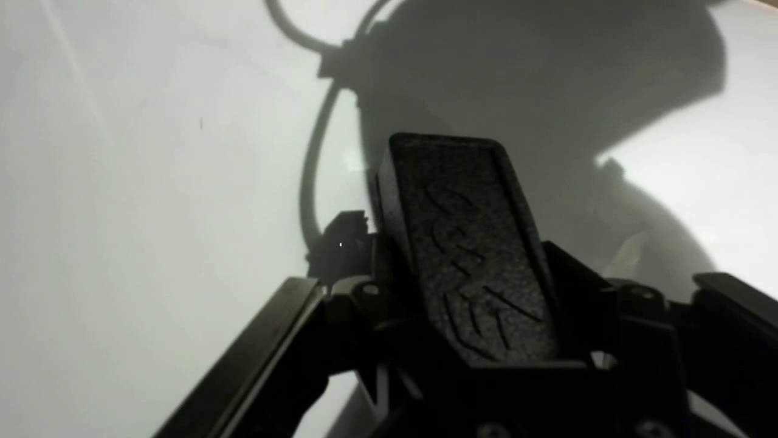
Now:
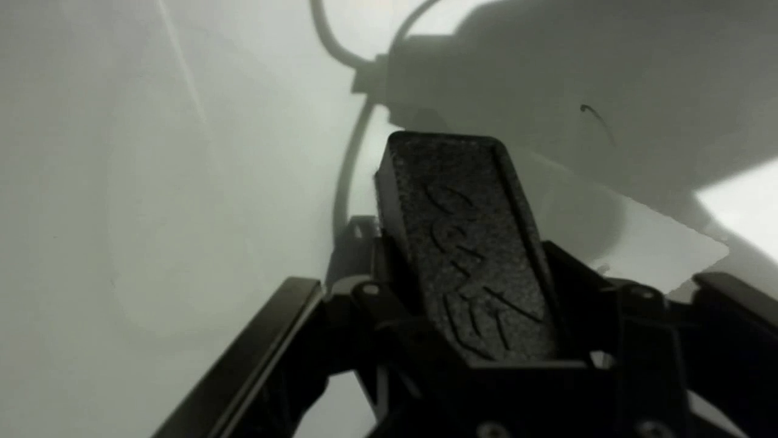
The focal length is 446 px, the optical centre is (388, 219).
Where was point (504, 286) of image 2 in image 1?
moved
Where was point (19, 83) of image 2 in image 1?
out of view
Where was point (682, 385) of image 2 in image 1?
on the gripper
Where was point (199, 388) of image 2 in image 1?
on the gripper
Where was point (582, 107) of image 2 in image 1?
hidden
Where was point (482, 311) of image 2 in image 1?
moved
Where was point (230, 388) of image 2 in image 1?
on the gripper
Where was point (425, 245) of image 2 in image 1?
moved
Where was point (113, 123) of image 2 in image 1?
out of view
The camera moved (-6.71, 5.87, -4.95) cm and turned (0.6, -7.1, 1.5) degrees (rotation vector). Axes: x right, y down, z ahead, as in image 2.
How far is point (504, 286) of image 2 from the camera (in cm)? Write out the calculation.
Same point in image 1: it moved, so can't triangulate
Depth by eye ≈ 13.4 cm
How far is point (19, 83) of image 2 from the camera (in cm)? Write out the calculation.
Same point in image 1: out of view, so can't triangulate
Depth by eye ≈ 21.7 cm
